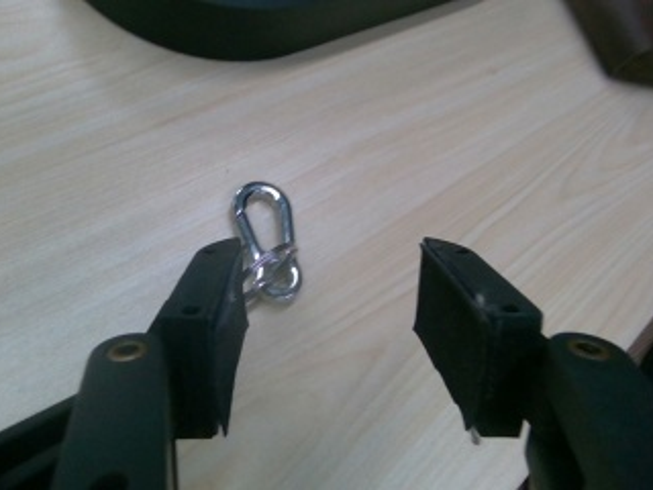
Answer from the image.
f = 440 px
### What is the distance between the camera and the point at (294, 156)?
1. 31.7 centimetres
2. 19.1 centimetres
2. 19.1 centimetres

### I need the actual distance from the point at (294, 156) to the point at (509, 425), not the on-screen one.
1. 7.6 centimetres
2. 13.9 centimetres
2. 13.9 centimetres

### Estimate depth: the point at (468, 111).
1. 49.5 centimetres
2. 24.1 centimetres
2. 24.1 centimetres

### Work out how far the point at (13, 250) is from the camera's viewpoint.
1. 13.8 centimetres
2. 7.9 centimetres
1. 13.8 centimetres

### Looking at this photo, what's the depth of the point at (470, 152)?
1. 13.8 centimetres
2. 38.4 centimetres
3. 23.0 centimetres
3. 23.0 centimetres

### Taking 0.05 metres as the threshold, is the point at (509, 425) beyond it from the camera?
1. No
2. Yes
2. Yes

